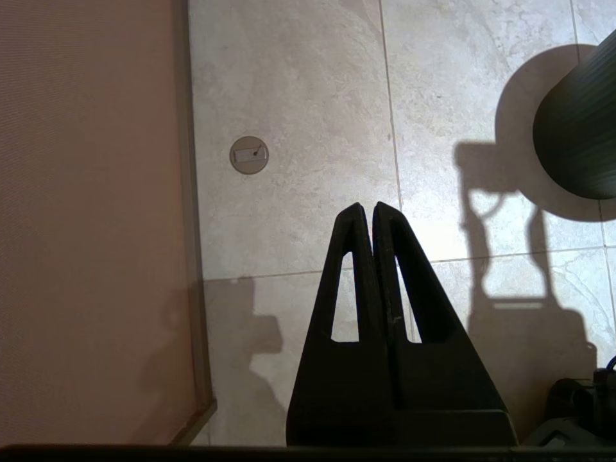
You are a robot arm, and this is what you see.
### is pixel (521, 319) nearer to camera compared to pixel (606, 176)
no

### how far away is pixel (611, 232) from the camera in this shot
In cm, please. Answer in a sentence.
Along the camera's viewing axis, pixel (611, 232) is 61.9 cm out.

### Find the real distance, not the image one, between pixel (229, 418) and pixel (432, 192). In cm, please. Answer in a sentence.
The distance separating pixel (229, 418) and pixel (432, 192) is roughly 44.8 cm.

### Is pixel (255, 71) more than 40 cm from where the picture was taken?
yes

### Check whether the distance from the camera to pixel (229, 418) exceeds 120 cm.
no

### What depth does the camera see pixel (543, 292) at, in cm? Answer in a sentence.
Judging by eye, pixel (543, 292) is 61.4 cm from the camera.

### how about pixel (432, 192), is it farther than 100 cm from the camera
no

